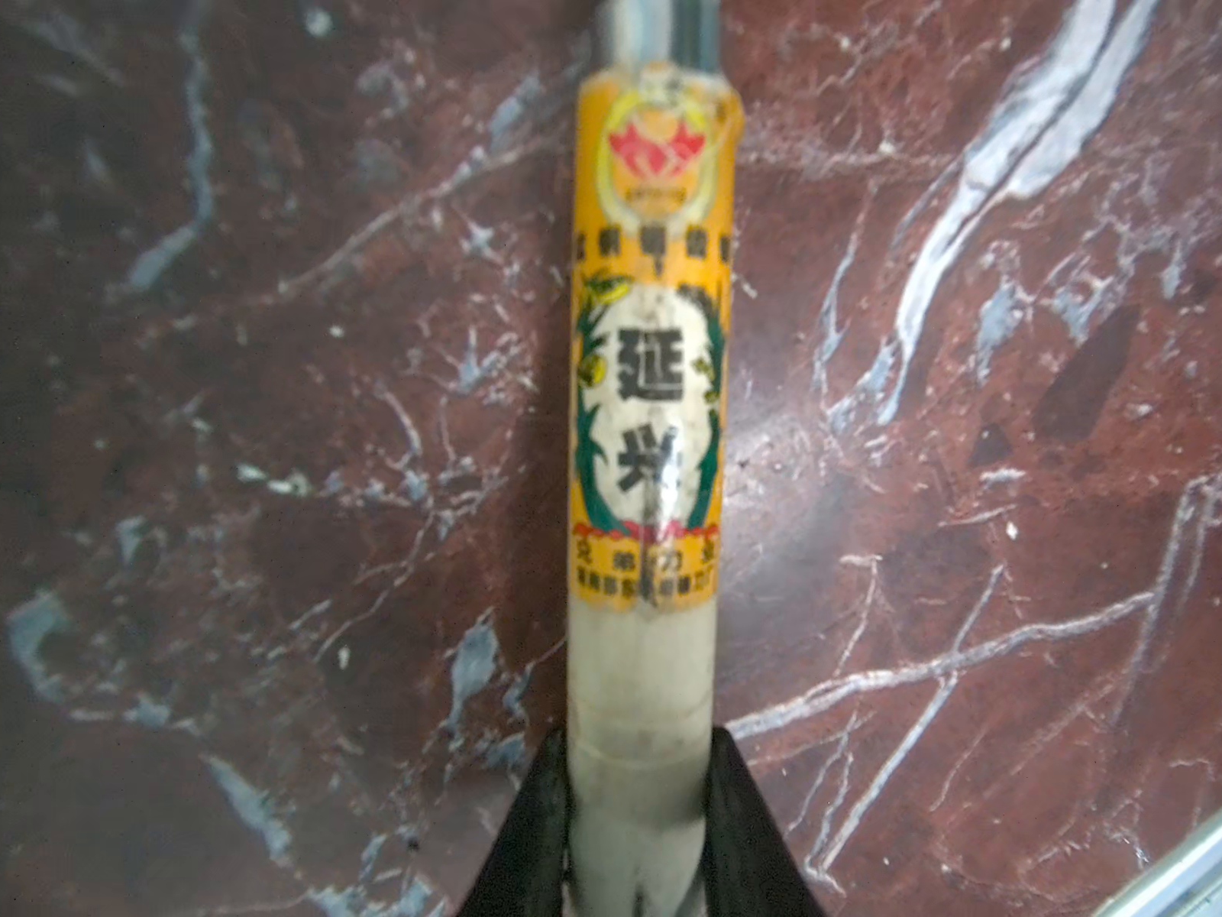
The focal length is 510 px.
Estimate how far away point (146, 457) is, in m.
0.075
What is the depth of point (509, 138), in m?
0.075
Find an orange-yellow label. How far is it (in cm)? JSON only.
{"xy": [625, 431], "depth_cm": 6.7}
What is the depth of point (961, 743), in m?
0.118
